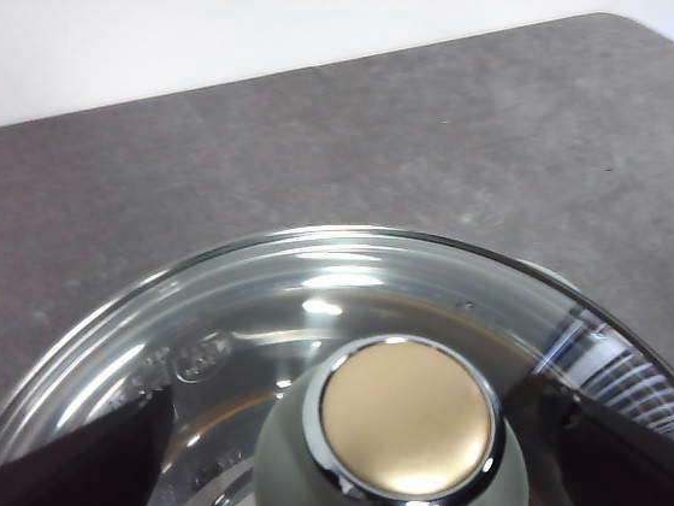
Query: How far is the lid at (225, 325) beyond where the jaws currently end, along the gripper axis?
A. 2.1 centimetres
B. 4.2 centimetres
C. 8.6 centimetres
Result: C
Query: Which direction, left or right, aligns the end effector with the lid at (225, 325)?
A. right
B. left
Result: B
